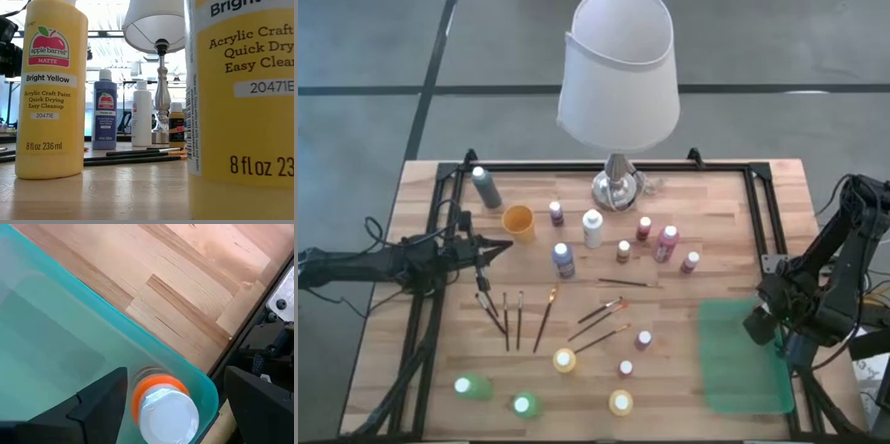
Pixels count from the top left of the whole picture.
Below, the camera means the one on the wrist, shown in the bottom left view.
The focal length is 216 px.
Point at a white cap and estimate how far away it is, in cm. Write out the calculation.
Position in the image: (162, 412)
Edges: (139, 417), (198, 417)
Apparent size = 198 - 139 = 59 px
Real size ≈ 2.6 cm
Depth = focal length × real size / apparent size = 216 × 2.6 / 59 = 9.5 cm
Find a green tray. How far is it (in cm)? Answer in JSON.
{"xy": [30, 336], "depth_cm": 18.1}
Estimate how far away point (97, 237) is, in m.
0.19
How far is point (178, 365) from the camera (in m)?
0.19
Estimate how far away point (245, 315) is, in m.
0.21
